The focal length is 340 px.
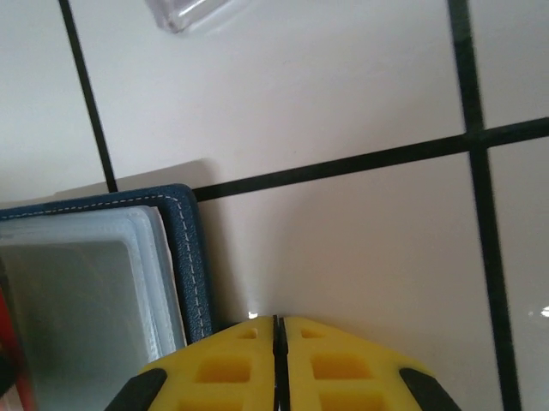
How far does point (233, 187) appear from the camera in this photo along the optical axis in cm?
9.2

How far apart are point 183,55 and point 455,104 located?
68 millimetres

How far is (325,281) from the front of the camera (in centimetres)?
8.9

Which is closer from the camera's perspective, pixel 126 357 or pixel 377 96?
pixel 377 96

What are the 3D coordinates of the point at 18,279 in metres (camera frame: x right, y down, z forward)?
(-0.082, 0.023, 0.107)

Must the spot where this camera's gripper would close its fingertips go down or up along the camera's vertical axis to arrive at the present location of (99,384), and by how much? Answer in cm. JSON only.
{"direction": "down", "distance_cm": 2.0}

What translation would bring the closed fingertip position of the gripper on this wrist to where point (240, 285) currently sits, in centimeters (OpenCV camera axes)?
(-1.2, -1.2, 0.4)

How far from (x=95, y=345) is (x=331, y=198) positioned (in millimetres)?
83

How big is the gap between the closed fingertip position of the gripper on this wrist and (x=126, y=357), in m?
0.047

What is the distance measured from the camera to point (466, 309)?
3.13 inches

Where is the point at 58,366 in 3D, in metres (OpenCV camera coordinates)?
(-0.070, 0.051, 0.109)

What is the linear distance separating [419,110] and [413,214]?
0.078 ft

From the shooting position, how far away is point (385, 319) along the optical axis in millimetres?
86

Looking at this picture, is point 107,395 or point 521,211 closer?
point 521,211

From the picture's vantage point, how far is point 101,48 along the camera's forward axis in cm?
9.7

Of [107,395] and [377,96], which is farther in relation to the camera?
[107,395]

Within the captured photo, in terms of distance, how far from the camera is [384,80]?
7.6 centimetres

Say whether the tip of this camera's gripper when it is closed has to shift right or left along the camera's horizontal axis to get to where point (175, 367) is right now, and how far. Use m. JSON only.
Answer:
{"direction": "left", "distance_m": 0.021}

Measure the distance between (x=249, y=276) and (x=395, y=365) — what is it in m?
0.045

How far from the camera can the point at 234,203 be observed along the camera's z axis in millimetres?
93

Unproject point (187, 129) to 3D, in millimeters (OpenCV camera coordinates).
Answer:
(-24, -22, 93)

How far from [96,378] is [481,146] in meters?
0.125

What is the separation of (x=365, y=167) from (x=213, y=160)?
0.040 m

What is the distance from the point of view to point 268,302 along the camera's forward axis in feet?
0.313

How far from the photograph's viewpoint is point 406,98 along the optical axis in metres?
0.075
